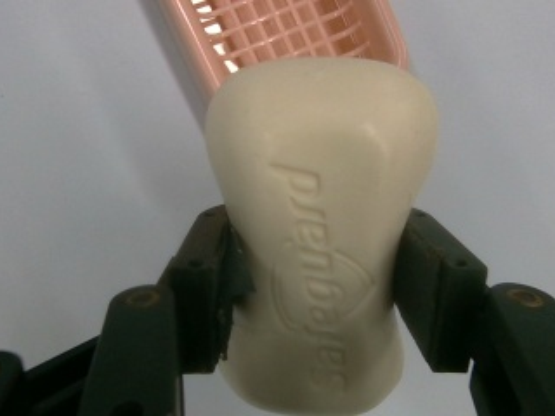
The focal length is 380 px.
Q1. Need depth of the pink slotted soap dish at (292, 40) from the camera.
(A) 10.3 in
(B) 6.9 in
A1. (B) 6.9 in

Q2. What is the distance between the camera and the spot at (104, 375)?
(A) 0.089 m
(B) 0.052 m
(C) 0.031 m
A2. (B) 0.052 m

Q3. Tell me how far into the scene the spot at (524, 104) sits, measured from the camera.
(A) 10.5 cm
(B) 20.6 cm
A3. (B) 20.6 cm

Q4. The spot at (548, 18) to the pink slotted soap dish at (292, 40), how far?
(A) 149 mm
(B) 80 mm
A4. (A) 149 mm

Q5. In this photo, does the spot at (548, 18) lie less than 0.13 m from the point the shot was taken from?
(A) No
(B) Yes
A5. (A) No

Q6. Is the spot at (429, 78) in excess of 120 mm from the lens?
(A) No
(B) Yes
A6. (B) Yes

